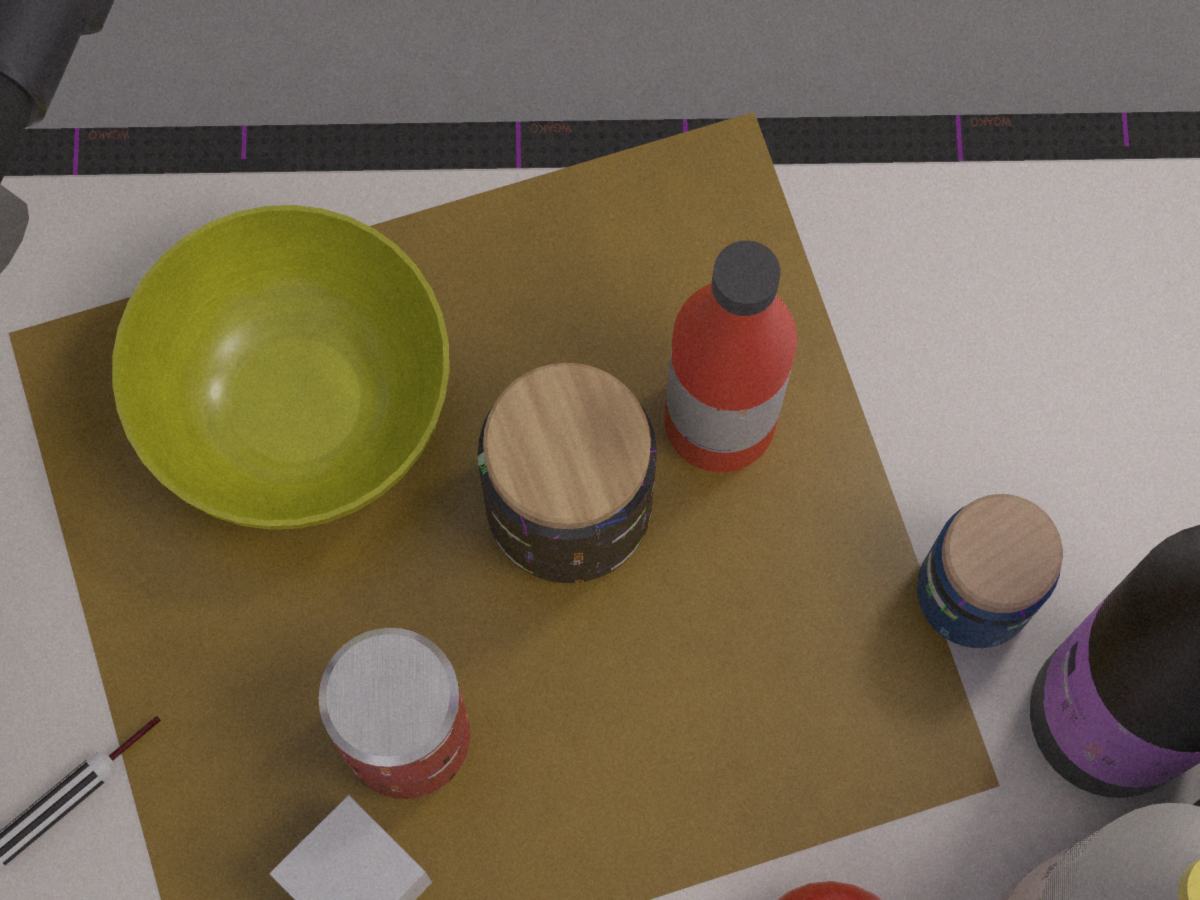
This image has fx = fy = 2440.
Which of the spot at pixel (x=273, y=60) and the screwdriver near (x=62, y=799) is at the front, depth-wise?
Answer: The screwdriver near (x=62, y=799).
From this vantage point, how far off is the block near (x=350, y=862)?
Answer: ~1.19 meters.
How far off is the spot at pixel (x=1176, y=129) from whoever took this picture?
Answer: ~2.03 meters.
So how far away from us is the jar near (x=990, y=570) in this picture?
Answer: ~1.19 meters.
From this vantage point, how far off is the can near (x=395, y=712)?
Answer: ~1.14 meters.
I'd like the distance from the camera to the spot at pixel (x=261, y=482).
Answer: ~1.29 meters.
Say the depth of the spot at pixel (x=286, y=162).
Answer: ~2.02 meters.
